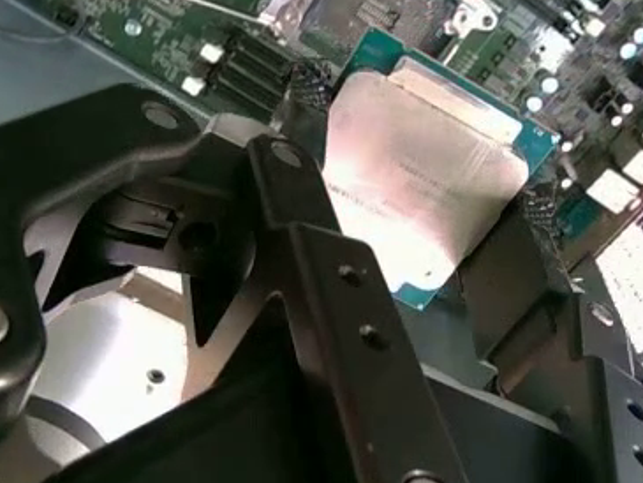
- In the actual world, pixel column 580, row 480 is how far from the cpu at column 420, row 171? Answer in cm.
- Around 7.3cm
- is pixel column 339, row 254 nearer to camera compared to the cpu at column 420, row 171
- Yes
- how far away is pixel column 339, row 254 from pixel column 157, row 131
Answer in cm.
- Around 3.4cm
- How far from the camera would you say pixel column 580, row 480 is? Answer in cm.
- Around 8.2cm
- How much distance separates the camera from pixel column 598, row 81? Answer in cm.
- Around 34.9cm
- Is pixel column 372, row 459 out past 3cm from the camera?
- Yes
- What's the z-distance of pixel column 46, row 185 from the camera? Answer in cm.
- Around 8.4cm
